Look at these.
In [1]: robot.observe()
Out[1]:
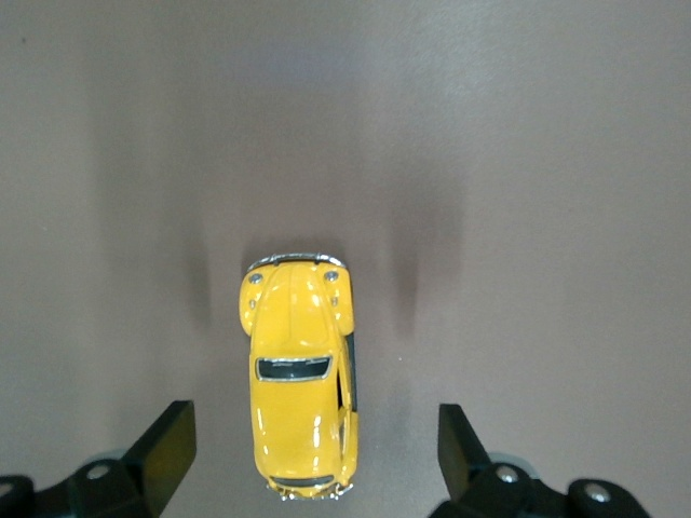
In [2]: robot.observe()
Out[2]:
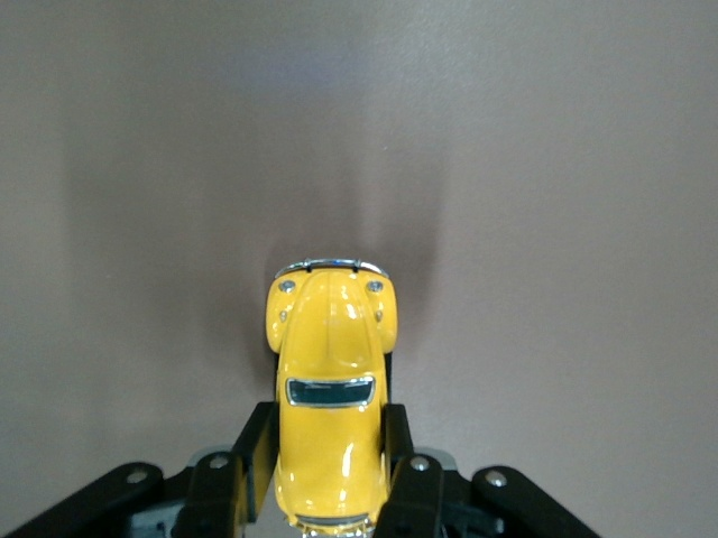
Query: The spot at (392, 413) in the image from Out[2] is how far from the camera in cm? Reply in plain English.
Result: From where the picture was taken, the spot at (392, 413) in the image from Out[2] is about 14.7 cm away.
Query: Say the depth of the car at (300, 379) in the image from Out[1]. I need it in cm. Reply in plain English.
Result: The distance from the camera to the car at (300, 379) in the image from Out[1] is 15.3 cm.
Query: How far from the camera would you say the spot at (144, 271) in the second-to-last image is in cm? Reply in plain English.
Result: Looking through the camera, the spot at (144, 271) in the second-to-last image is about 18.1 cm away.
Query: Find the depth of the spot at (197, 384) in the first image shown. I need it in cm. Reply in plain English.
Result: Judging by eye, the spot at (197, 384) in the first image shown is 19.0 cm from the camera.
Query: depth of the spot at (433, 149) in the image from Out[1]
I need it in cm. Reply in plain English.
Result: The z-distance from the camera to the spot at (433, 149) in the image from Out[1] is 17.3 cm.
